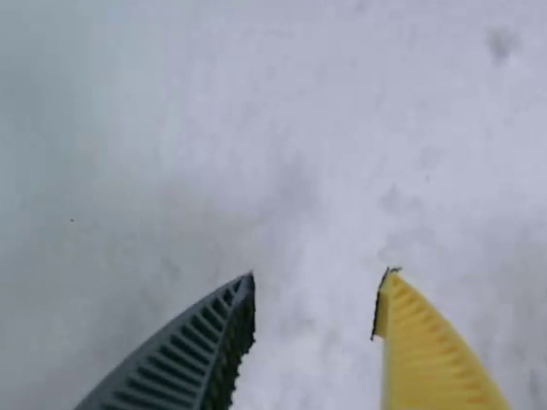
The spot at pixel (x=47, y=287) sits 16 centimetres from the camera.
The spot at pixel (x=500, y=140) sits 18 centimetres from the camera.
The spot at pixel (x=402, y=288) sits 12 centimetres from the camera.
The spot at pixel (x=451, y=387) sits 9 centimetres from the camera.
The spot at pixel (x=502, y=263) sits 17 centimetres from the camera.
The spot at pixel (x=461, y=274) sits 17 centimetres from the camera.
